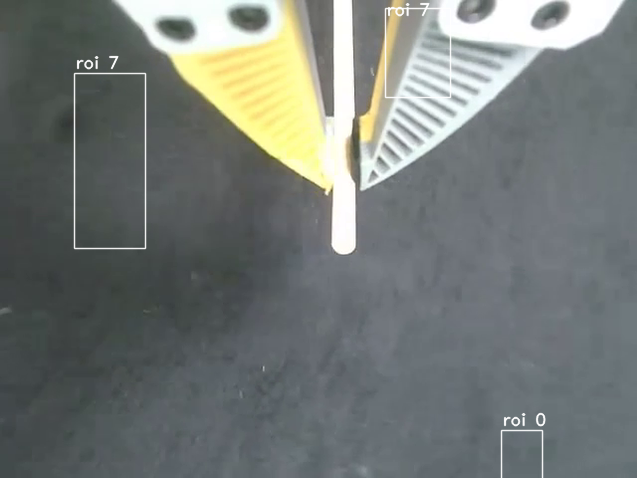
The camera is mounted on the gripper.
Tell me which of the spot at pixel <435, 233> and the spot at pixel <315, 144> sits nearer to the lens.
Comparing how far the spot at pixel <435, 233> and the spot at pixel <315, 144> are from the camera, the nearer is the spot at pixel <315, 144>.
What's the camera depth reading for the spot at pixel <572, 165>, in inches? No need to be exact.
From where the picture was taken, the spot at pixel <572, 165> is about 8 inches away.
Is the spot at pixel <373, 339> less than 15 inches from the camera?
Yes
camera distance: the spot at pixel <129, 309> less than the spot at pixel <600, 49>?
Yes
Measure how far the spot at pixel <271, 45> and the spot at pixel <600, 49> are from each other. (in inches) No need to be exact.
Measured in 3D, the distance from the spot at pixel <271, 45> to the spot at pixel <600, 49> is 8 inches.
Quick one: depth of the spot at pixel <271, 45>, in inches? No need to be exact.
The spot at pixel <271, 45> appears at a camera distance of 3 inches.
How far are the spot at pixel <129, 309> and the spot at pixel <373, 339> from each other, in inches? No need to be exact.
The distance from the spot at pixel <129, 309> to the spot at pixel <373, 339> is 4 inches.
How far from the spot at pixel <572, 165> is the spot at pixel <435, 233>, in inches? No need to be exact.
The Euclidean distance from the spot at pixel <435, 233> to the spot at pixel <572, 165> measures 3 inches.
